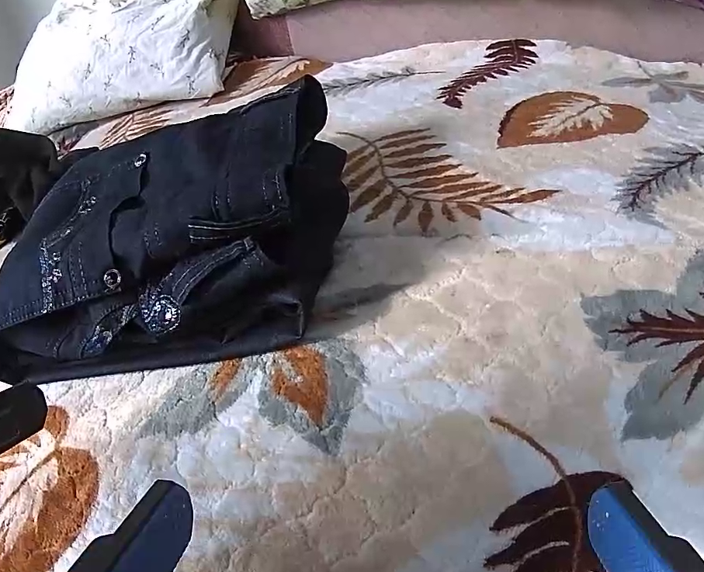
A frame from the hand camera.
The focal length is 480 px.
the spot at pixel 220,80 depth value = 22.2 in
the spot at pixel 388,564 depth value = 6.0 in
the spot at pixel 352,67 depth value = 22.7 in
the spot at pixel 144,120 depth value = 22.0 in
